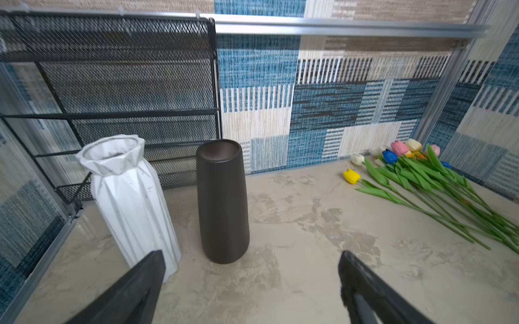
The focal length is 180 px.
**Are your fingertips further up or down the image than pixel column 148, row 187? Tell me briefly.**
In the image, the fingertips appear further down.

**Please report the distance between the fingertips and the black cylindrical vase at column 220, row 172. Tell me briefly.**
7 inches, roughly.

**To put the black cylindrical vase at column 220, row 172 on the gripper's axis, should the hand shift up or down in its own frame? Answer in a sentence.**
You'd move down.

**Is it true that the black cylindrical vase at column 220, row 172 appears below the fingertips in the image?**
No.

